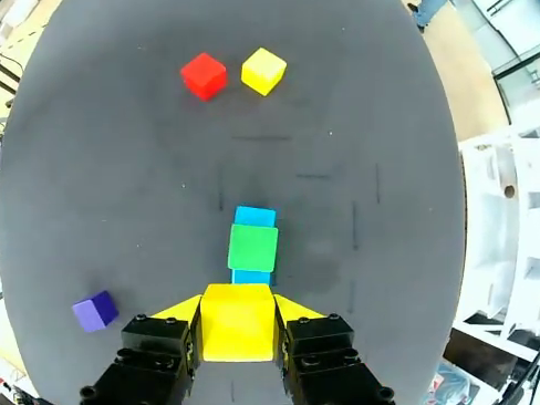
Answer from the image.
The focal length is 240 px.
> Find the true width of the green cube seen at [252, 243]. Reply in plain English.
Around 3.0 cm, I'd say.
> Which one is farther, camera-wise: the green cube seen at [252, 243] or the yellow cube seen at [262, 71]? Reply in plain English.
The yellow cube, by depth.
